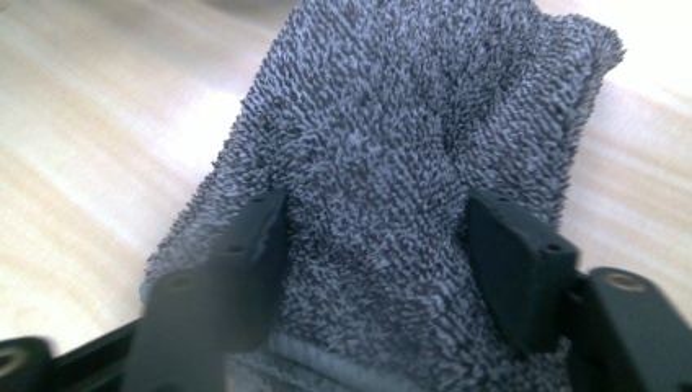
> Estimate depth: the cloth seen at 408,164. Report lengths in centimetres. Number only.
9
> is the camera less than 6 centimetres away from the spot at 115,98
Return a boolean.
False
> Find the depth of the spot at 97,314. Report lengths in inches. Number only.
4
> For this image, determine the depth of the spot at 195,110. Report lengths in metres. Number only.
0.13
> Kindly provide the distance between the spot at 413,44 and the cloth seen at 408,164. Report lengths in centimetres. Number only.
3
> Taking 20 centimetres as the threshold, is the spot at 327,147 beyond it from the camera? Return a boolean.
False
